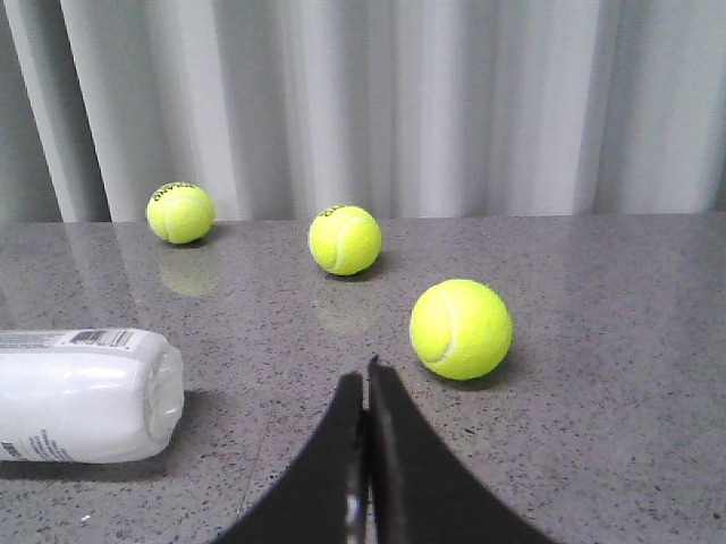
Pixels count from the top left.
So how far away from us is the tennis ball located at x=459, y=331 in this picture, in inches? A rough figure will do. 14 inches
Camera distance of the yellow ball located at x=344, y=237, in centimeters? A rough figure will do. 50 centimeters
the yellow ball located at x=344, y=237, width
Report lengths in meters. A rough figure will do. 0.07 meters
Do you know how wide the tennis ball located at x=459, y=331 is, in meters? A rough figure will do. 0.07 meters
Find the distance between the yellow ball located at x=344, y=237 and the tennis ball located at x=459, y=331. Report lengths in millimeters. 182 millimeters
